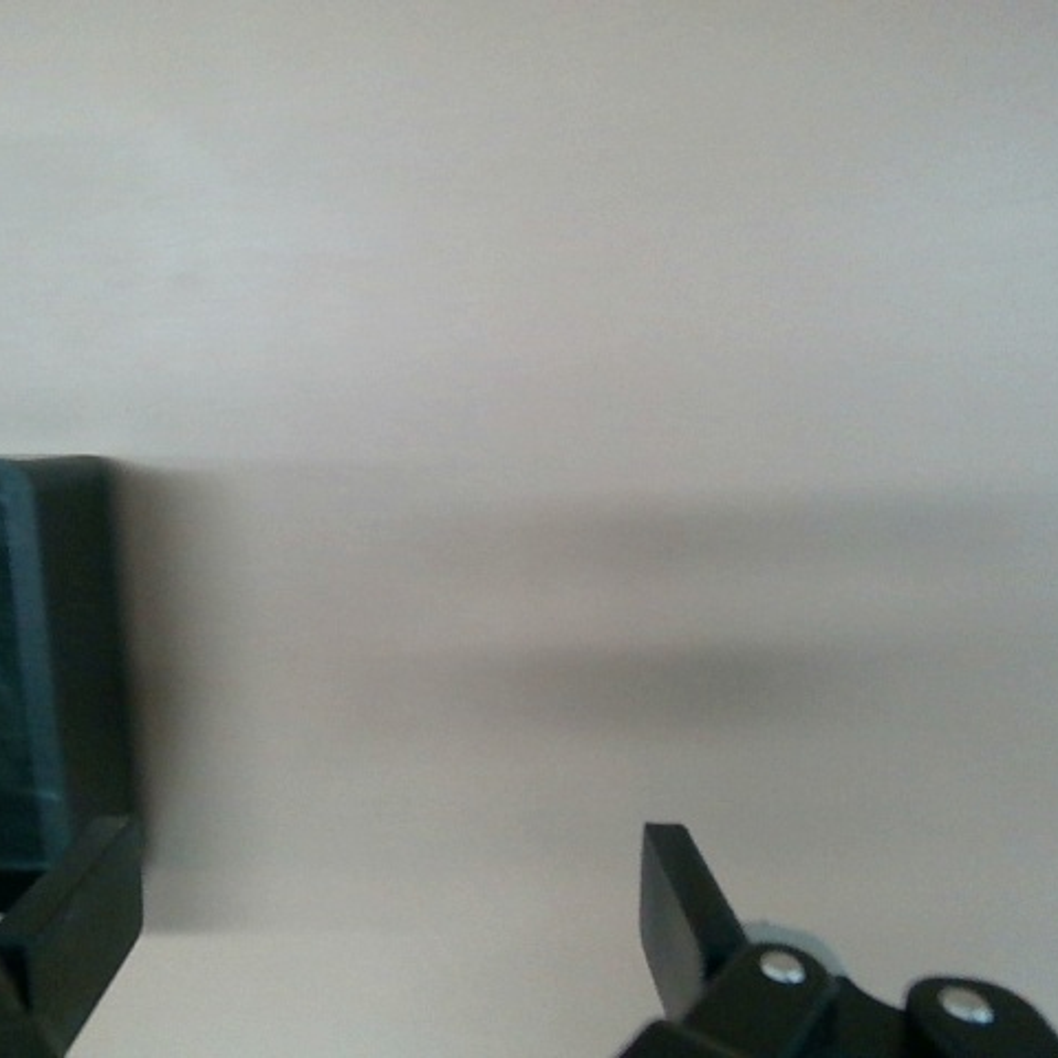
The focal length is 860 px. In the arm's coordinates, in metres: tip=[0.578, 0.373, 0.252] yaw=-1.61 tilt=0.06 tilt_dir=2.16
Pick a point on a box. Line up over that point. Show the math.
Box: at (78, 640)
Where the gripper would land: (457, 572)
Error right in the image: about -0.170 m
Error up in the image: about -0.021 m
Image right, in the arm's axes = (cos(yaw), sin(yaw)) = (cos(-1.61), sin(-1.61)) = (-0.039, -0.999)
Image up, in the arm's axes = (-sin(yaw), cos(yaw)) = (0.999, -0.039)
Move = error right * image right + error up * image up = -0.170 * (-0.039, -0.999) + (-0.021) * (0.999, -0.039) = (-0.014, 0.171) m
Target = tip + move = (0.578, 0.373) + (-0.014, 0.171) = (0.564, 0.544) m
Length of the move = sqrt((-0.014)^2 + 0.171^2) = 0.172 m
Lined up already (within 0.02 m)? 0.172 >= 0.02, so no
